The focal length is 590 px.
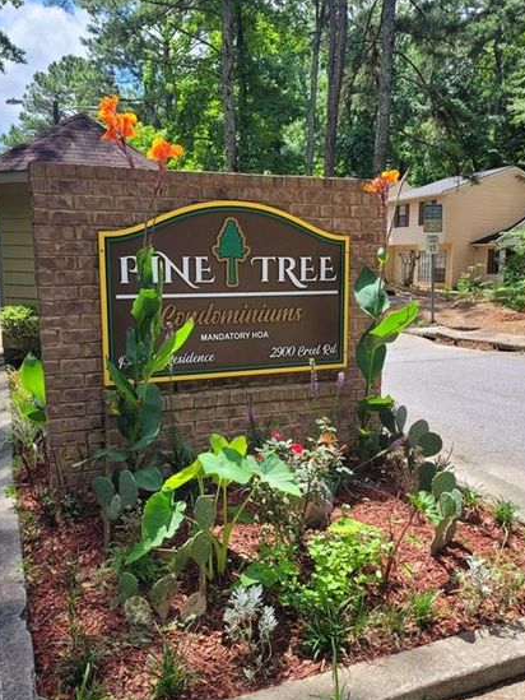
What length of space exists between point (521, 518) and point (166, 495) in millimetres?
1954

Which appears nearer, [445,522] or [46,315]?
[445,522]

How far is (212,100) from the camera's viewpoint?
23.1m

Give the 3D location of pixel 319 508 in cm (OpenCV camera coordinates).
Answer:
(27, 76, 287)

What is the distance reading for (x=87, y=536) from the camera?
2871 millimetres

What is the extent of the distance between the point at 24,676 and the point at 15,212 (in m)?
7.86

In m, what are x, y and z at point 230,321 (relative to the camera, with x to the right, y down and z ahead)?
(-0.20, -0.17, 3.63)

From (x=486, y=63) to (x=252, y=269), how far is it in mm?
34534

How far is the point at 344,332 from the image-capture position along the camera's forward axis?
155 inches

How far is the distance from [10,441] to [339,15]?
16333 mm

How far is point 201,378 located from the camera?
359cm

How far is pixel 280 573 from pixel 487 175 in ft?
86.6

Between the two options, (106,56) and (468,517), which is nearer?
(468,517)

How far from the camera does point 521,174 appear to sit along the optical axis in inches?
1008

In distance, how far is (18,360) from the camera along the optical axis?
26.1ft

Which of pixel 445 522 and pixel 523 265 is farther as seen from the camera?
pixel 523 265

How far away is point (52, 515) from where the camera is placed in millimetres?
3007

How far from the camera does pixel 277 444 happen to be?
278 cm

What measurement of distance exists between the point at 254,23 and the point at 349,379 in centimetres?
2146

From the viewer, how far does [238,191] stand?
3.54 meters

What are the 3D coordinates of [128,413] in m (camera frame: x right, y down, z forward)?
(-0.69, 0.33, 3.03)

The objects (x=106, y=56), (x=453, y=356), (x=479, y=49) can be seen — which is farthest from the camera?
(x=106, y=56)

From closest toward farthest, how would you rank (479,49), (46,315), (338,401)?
1. (46,315)
2. (338,401)
3. (479,49)
